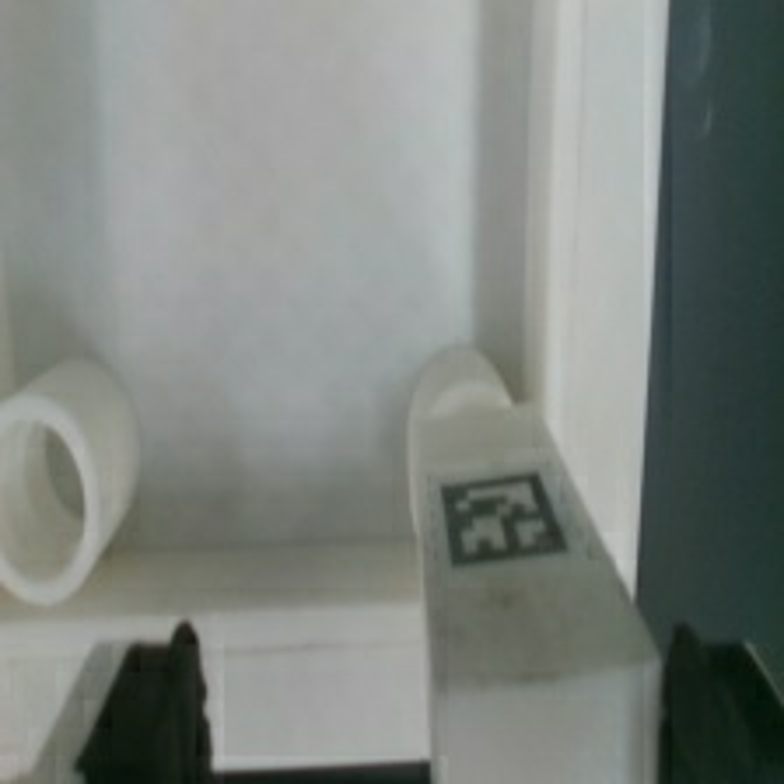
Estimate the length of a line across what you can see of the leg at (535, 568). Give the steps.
Actual size ≈ 3.0 cm
Opposite edges: (421, 578), (606, 562)
Size in pixels = √((606 − 421)² + (578 − 562)²) = 186 px
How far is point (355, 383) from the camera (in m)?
0.168
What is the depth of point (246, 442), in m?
0.169
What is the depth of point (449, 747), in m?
0.079
